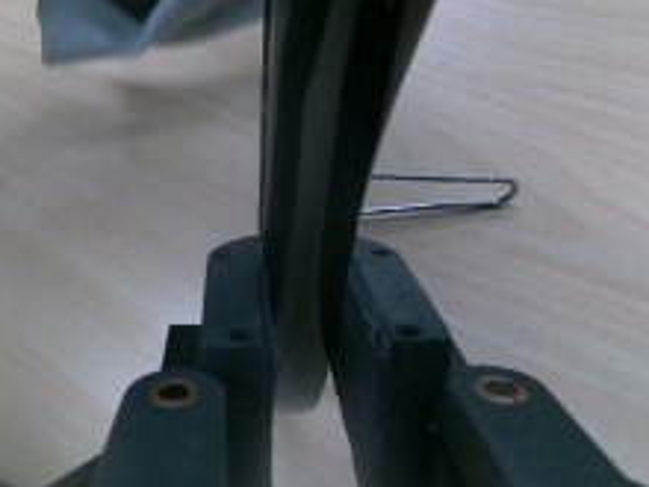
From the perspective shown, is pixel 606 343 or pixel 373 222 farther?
pixel 373 222

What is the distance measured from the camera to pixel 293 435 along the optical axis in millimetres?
184

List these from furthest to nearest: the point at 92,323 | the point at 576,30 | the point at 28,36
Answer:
1. the point at 28,36
2. the point at 576,30
3. the point at 92,323

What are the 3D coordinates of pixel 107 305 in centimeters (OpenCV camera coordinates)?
(-7.5, 2.2, 21.5)

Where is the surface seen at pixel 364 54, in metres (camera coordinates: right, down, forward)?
(0.004, -0.019, 0.065)

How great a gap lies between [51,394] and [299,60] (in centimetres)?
16.9

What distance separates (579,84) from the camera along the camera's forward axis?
0.259m

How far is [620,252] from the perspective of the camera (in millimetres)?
214

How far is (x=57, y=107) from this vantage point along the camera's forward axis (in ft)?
0.914

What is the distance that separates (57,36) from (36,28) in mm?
82

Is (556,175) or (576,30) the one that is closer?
(556,175)

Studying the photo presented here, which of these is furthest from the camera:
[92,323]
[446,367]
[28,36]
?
[28,36]

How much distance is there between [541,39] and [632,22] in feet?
0.118

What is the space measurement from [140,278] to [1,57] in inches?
6.62

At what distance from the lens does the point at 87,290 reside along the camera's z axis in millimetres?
219

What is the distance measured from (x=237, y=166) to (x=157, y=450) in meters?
0.195

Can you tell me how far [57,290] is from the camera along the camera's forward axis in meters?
0.220

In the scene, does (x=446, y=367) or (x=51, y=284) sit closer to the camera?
(x=446, y=367)

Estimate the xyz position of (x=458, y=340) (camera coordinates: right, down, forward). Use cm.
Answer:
(3.9, 2.9, 19.9)

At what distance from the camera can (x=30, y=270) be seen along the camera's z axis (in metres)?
0.226

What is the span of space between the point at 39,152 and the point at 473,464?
24.7cm

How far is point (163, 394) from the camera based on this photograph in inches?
2.76

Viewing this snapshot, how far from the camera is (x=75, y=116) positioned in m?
0.274
